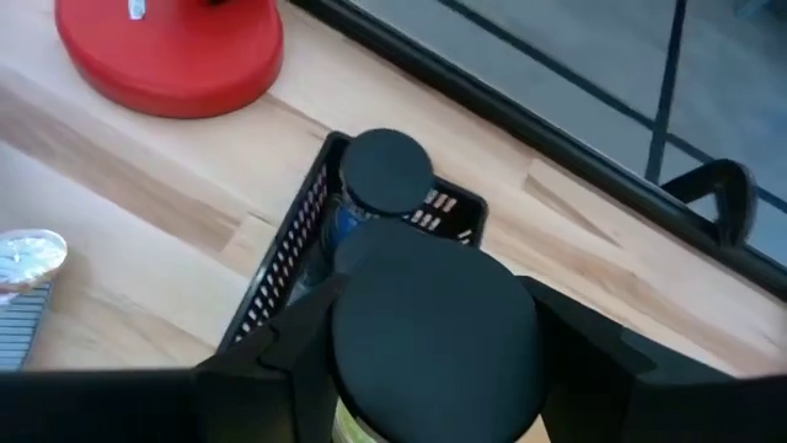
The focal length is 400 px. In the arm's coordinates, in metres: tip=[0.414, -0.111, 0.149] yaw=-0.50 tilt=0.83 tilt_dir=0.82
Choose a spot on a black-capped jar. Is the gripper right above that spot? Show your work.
Black-capped jar: at (438, 342)
Going straight down, the gripper lands at: (432, 291)
Offset right in the image ≈ -0.009 m
Offset up in the image ≈ -0.017 m
Image right, in the arm's axes = (cos(yaw), sin(yaw)) = (cos(-0.50), sin(-0.50)) = (0.878, -0.479)
Image up, in the arm's axes = (-sin(yaw), cos(yaw)) = (0.479, 0.878)
Move = offset right × image right + offset up × image up = -0.009 × (0.878, -0.479) + (-0.017) × (0.479, 0.878) = (-0.016, -0.011) m
Goal = tip + move = (0.414, -0.111) + (-0.016, -0.011) = (0.398, -0.122) m
Length of the move = √((-0.016)² + (-0.011)²) = 0.019 m
Lined up (within 0.02 m)? 0.019 < 0.02, so yes
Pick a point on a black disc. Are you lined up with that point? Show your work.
Black disc: at (386, 171)
Going straight down, the gripper lands at: (432, 291)
Offset right in the image ≈ 0.001 m
Offset up in the image ≈ 0.073 m
Image right, in the arm's axes = (cos(yaw), sin(yaw)) = (cos(-0.50), sin(-0.50)) = (0.878, -0.479)
Image up, in the arm's axes = (-sin(yaw), cos(yaw)) = (0.479, 0.878)
Move = offset right × image right + offset up × image up = 0.001 × (0.878, -0.479) + 0.073 × (0.479, 0.878) = (0.036, 0.064) m
Goal = tip + move = (0.414, -0.111) + (0.036, 0.064) = (0.450, -0.047) m
Length of the move = √(0.036² + 0.064²) = 0.073 m
Lined up (within 0.02 m)? 0.073 ≥ 0.02, so no
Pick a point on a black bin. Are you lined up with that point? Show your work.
Black bin: at (295, 251)
Going straight down, the gripper lands at: (432, 291)
Offset right in the image ≈ -0.037 m
Offset up in the image ≈ 0.057 m
Image right, in the arm's axes = (cos(yaw), sin(yaw)) = (cos(-0.50), sin(-0.50)) = (0.878, -0.479)
Image up, in the arm's axes = (-sin(yaw), cos(yaw)) = (0.479, 0.878)
Move = offset right × image right + offset up × image up = -0.037 × (0.878, -0.479) + 0.057 × (0.479, 0.878) = (-0.005, 0.068) m
Goal = tip + move = (0.414, -0.111) + (-0.005, 0.068) = (0.409, -0.043) m
Length of the move = √((-0.005)² + 0.068²) = 0.068 m
Lined up (within 0.02 m)? 0.068 ≥ 0.02, so no
